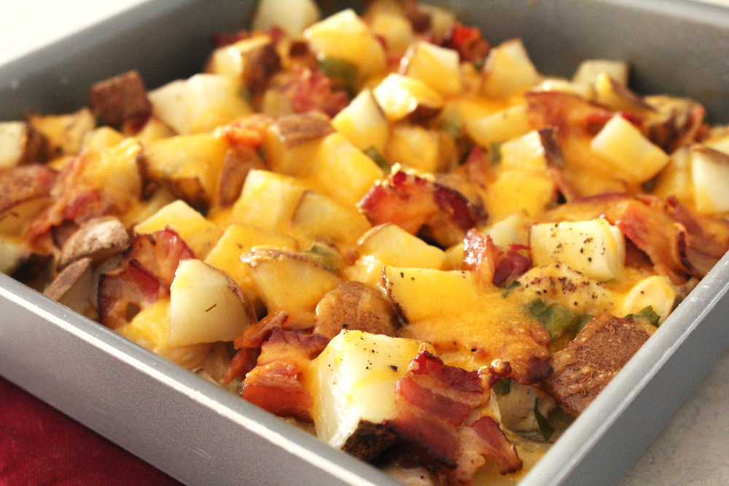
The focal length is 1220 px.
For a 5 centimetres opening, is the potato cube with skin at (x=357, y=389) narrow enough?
yes
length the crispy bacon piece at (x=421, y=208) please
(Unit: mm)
32
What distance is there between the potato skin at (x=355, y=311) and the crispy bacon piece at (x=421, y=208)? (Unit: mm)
49
